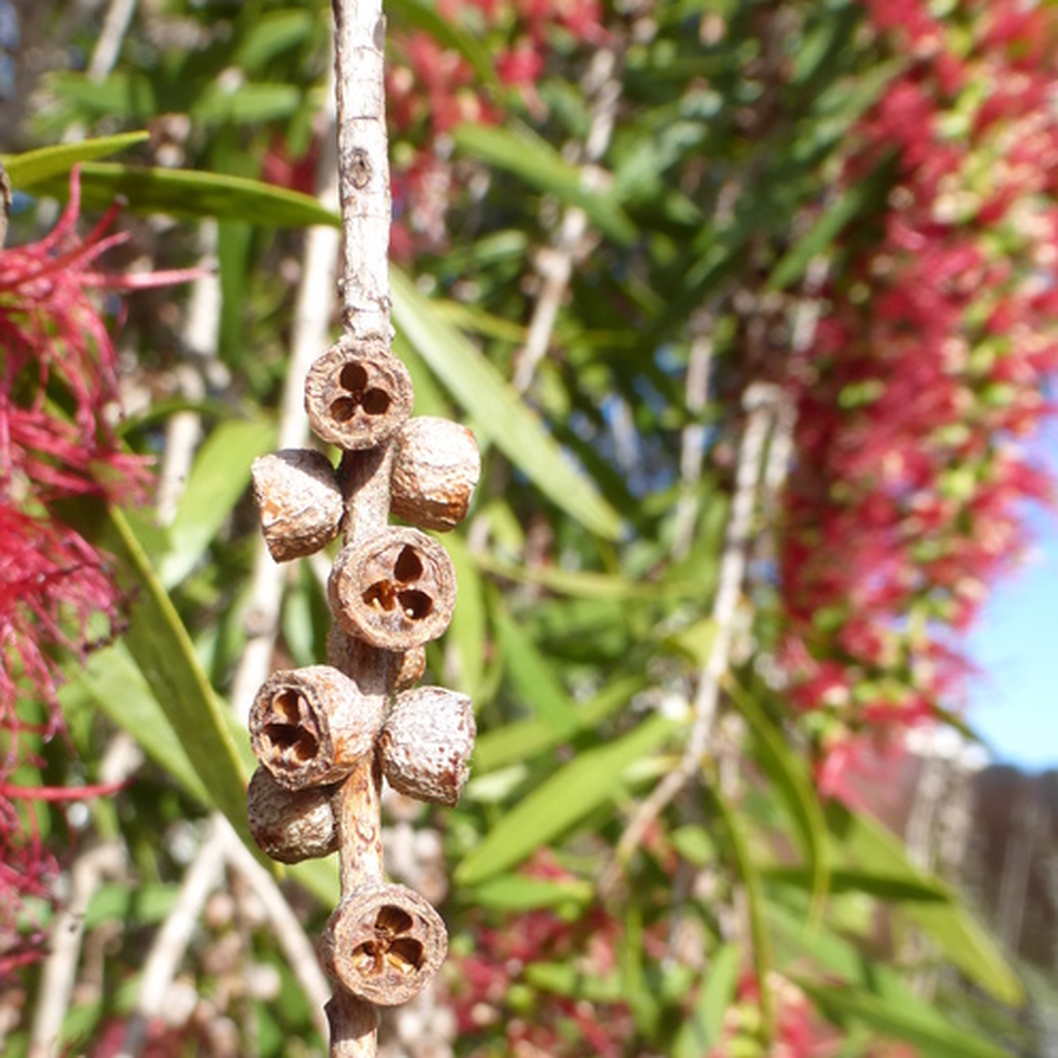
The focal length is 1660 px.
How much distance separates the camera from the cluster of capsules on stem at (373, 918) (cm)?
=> 7.5cm
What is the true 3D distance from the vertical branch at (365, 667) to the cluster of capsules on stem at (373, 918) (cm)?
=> 1.3cm
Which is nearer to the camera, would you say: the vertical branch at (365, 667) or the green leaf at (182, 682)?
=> the vertical branch
